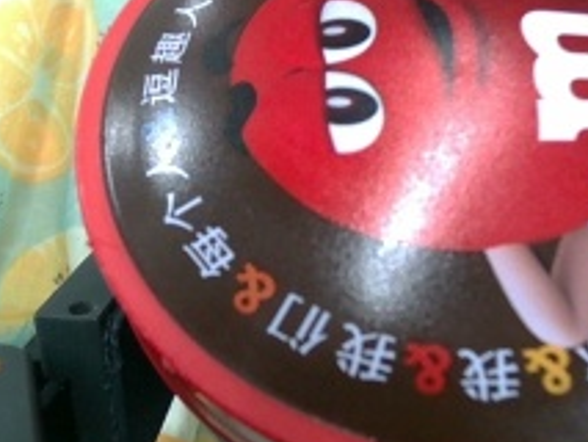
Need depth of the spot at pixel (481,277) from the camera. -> approx. 2.3 inches
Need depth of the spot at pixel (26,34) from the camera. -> approx. 5.7 inches
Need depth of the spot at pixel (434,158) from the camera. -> approx. 2.6 inches
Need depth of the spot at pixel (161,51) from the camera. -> approx. 3.0 inches
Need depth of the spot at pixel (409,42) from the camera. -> approx. 2.9 inches
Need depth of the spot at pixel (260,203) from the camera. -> approx. 2.5 inches
